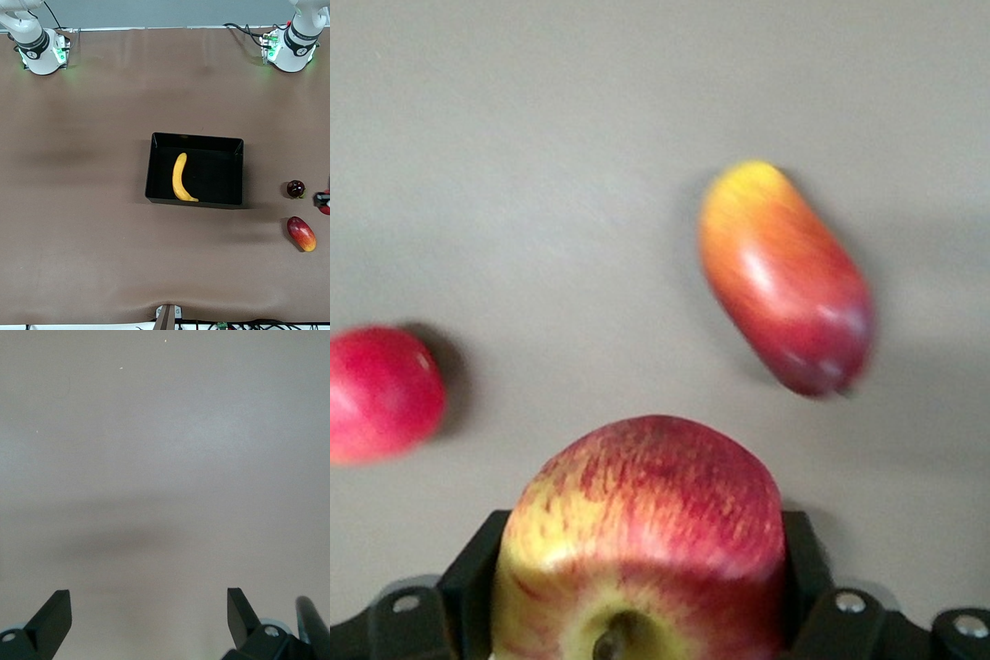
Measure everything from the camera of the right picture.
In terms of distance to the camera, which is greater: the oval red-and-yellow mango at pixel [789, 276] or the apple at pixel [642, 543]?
The farther one is the oval red-and-yellow mango.

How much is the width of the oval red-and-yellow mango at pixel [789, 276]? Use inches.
I'd put it at 2.4 in.

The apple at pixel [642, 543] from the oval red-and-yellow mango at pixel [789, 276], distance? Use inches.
~7.4 in

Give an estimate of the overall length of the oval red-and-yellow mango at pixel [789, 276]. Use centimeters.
Estimated 11.7 cm.

